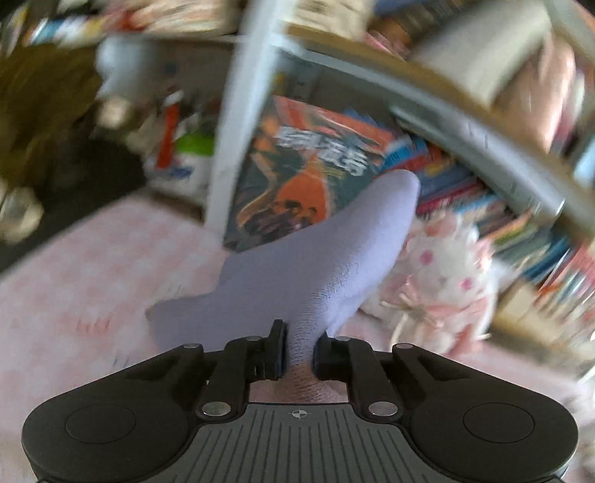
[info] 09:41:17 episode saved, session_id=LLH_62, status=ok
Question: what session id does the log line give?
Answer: LLH_62

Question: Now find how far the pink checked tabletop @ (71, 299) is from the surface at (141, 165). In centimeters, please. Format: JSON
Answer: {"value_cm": 31.7}

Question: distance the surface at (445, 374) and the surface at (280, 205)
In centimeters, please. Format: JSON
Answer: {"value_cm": 33.0}

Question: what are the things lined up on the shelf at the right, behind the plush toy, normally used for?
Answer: reading

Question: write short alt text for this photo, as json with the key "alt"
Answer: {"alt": "a black gripper holding up a light purple cloth over a pink checked surface, with shelves of books behind"}

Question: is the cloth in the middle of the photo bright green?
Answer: no, it's light purple

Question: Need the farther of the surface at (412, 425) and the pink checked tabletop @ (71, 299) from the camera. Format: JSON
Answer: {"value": "pink checked tabletop @ (71, 299)"}

